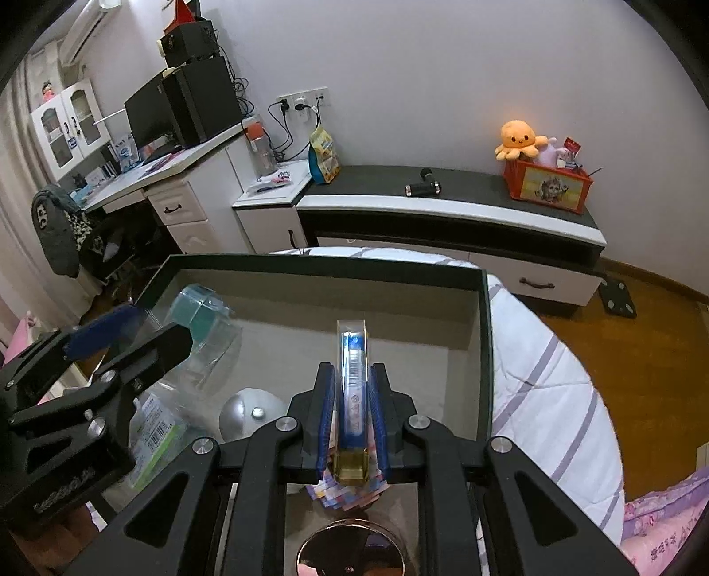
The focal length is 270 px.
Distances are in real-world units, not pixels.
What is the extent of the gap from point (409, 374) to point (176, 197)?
1.075 m

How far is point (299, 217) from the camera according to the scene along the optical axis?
1.001m

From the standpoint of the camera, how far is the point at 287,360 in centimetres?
20.2

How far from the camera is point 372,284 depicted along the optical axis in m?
0.190

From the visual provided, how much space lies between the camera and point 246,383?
0.632 ft

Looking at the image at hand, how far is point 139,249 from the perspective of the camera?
1330mm

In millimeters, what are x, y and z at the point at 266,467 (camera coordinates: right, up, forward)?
(-21, -42, 59)

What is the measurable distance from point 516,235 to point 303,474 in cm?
96.3

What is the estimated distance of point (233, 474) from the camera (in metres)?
0.063

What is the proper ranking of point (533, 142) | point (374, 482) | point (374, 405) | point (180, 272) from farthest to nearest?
point (533, 142), point (180, 272), point (374, 482), point (374, 405)

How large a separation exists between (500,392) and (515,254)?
84.5 centimetres

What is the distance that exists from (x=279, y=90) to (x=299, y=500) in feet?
4.440

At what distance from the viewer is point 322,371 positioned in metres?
0.110

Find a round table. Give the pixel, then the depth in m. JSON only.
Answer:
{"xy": [554, 377], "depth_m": 0.153}

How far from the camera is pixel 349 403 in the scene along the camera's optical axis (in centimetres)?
10.6

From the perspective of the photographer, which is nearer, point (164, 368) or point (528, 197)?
point (164, 368)

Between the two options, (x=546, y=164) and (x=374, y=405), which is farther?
(x=546, y=164)

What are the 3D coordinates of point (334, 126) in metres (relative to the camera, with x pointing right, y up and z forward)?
(-0.064, 0.776, 1.014)
